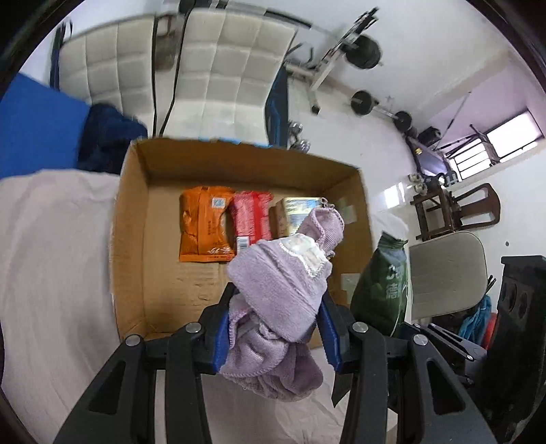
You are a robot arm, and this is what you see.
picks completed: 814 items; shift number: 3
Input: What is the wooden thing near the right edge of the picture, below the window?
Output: It is a wooden chair.
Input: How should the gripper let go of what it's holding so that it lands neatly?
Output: Lower it close to the surface below before opening the jaws slowly, so it doesn't drop or snag.
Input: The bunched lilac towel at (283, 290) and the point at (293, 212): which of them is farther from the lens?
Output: point at (293, 212)
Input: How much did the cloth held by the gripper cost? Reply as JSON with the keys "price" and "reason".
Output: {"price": null, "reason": "The photo can't show what the cloth cost."}
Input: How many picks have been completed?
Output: 814 items have been picked.
